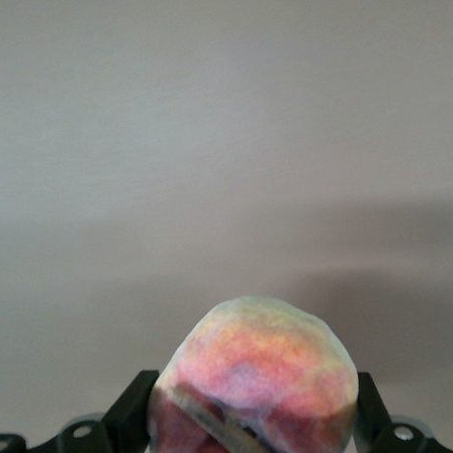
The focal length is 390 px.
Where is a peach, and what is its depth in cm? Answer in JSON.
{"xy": [262, 363], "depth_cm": 12.0}
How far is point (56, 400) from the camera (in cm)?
29.5
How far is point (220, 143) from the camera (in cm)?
25.1
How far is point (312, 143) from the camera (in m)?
0.247
